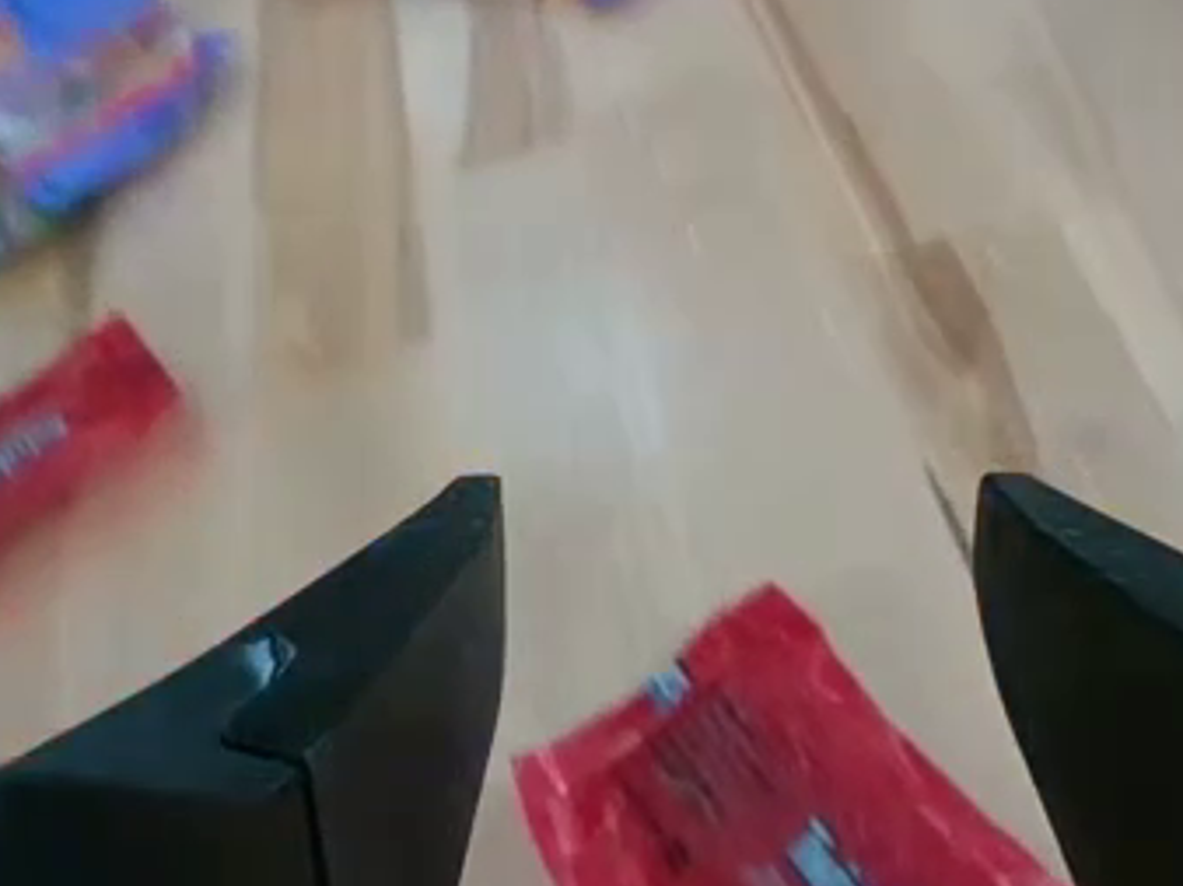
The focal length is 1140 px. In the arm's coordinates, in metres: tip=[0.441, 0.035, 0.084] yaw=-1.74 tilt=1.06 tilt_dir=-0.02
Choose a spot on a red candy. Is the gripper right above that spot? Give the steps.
Red candy: at (775, 807)
Going straight down, the gripper lands at: (874, 795)
Error right in the image ≈ -0.015 m
Error up in the image ≈ -0.001 m
Image right, in the arm's axes = (cos(yaw), sin(yaw)) = (cos(-1.74), sin(-1.74)) = (-0.168, -0.986)
Image up, in the arm's axes = (-sin(yaw), cos(yaw)) = (0.986, -0.168)
Move = error right · image right + error up · image up = -0.015 · (-0.168, -0.986) + (-0.001) · (0.986, -0.168) = (0.002, 0.015) m
Target = tip + move = (0.441, 0.035) + (0.002, 0.015) = (0.443, 0.050) m
Distance to move = √(0.002² + 0.015²) = 0.015 m
Lined up (within 0.02 m)? 0.015 < 0.02, so yes
